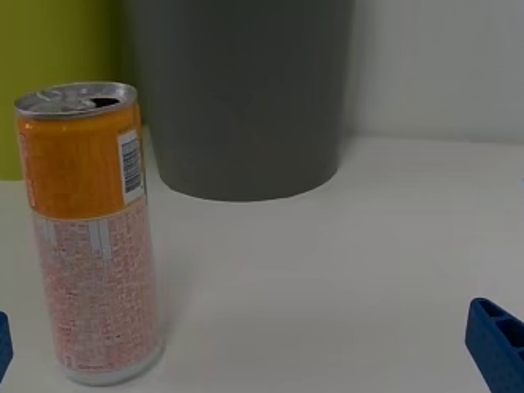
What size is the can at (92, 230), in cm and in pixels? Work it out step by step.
Real size ≈ 13.7 cm
Edges: (73, 85), (113, 383)
Apparent size = √((113 − 73)² + (383 − 85)²) = 301 px
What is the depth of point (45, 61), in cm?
50.3
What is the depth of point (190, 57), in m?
0.44
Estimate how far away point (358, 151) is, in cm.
58.3
